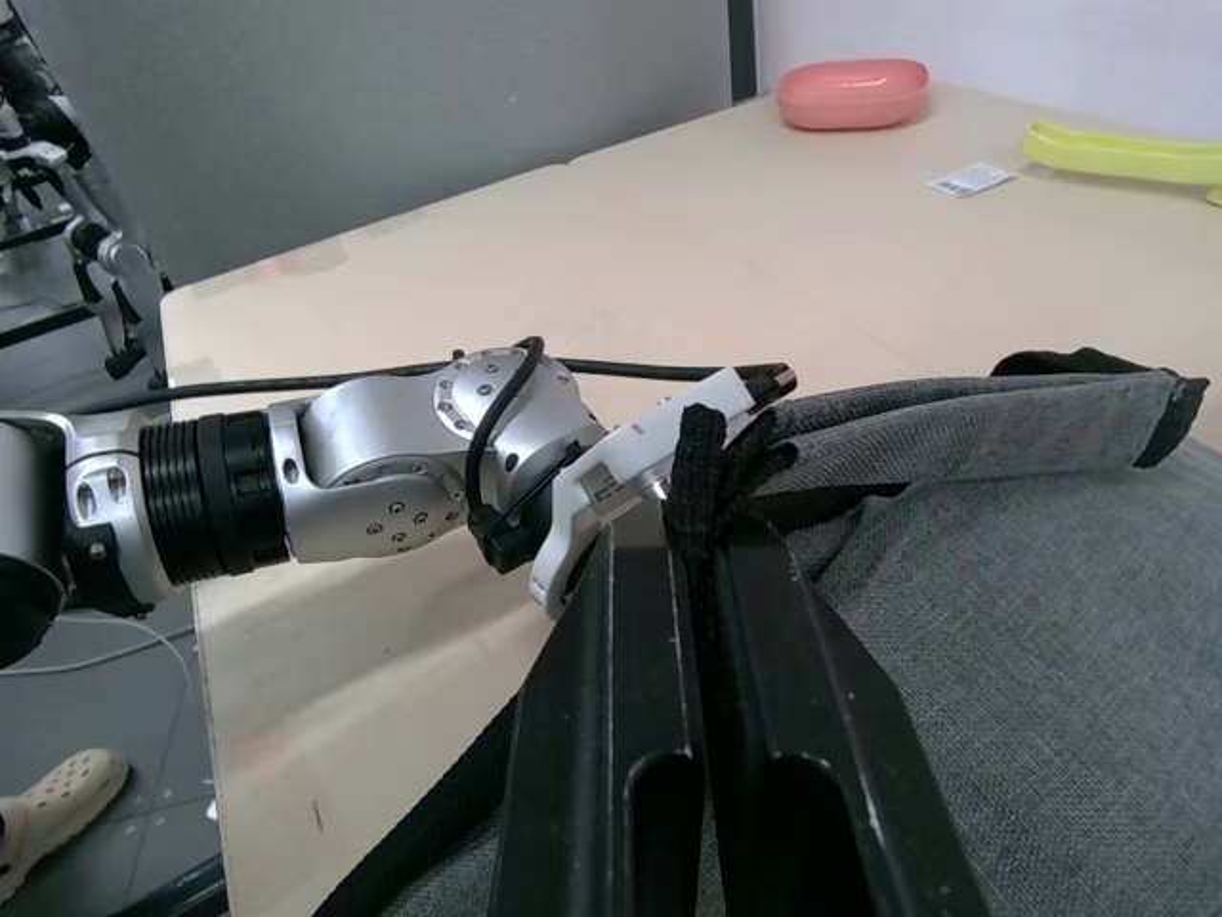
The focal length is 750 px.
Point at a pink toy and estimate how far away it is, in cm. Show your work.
Pixel: (808, 90)
Endpoints: (778, 94), (925, 94)
Apparent size = 925 − 778 = 147 px
True size ≈ 13.8 cm
Distance from the camera = focal length × true size / apparent size = 750 × 13.8 / 147 = 70.4 cm
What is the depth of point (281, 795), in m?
0.26
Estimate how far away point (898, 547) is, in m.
0.12
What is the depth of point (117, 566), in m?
0.23
